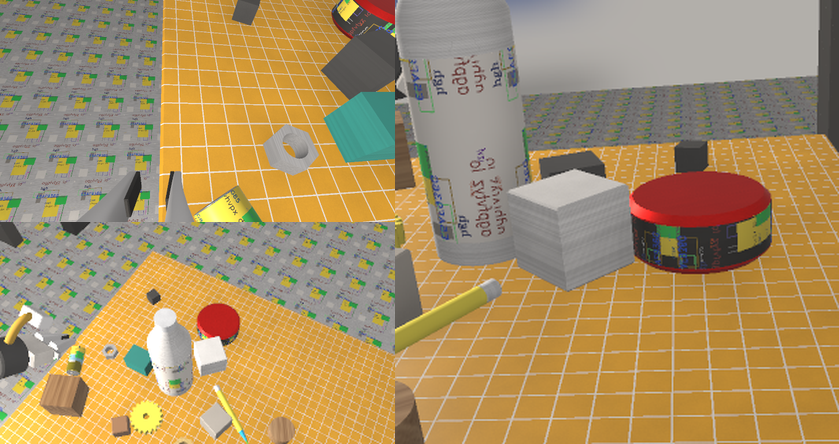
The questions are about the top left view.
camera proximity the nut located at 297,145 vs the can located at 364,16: the nut
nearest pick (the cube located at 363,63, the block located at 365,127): the block
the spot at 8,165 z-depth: 80 centimeters
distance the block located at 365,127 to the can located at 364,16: 14 centimeters
